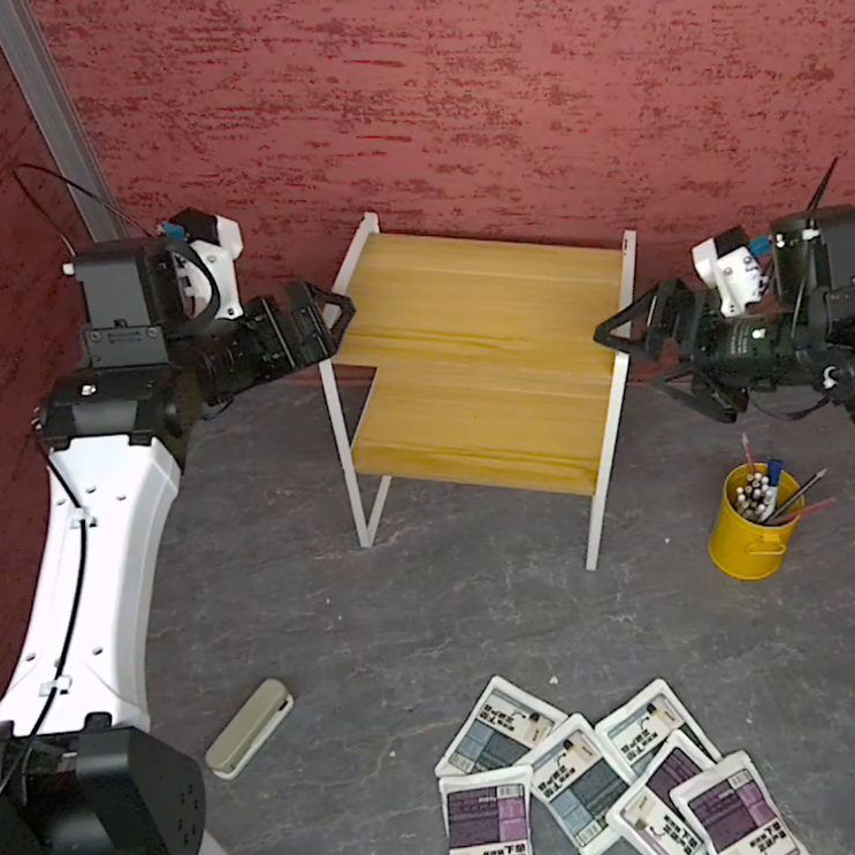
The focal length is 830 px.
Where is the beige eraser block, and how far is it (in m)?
(257, 724), 0.872 m
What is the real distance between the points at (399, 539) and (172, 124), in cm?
55.4
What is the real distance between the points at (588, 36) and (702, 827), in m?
0.812
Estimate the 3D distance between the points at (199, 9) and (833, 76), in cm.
67.3
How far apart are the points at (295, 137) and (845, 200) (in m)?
0.668
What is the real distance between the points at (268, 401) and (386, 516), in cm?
28.5
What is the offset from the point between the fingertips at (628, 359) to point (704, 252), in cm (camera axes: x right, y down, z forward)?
6.2, -8.8, -3.0
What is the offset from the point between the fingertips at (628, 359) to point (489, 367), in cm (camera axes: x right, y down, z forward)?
-12.8, 0.1, 5.5
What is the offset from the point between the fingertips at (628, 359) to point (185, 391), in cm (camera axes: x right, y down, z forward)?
-31.9, 4.4, -17.7
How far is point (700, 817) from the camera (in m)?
0.823
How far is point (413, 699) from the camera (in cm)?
92.7
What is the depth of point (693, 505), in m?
1.104
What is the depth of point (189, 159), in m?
0.987
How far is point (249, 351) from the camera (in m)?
0.663
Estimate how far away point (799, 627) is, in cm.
98.9
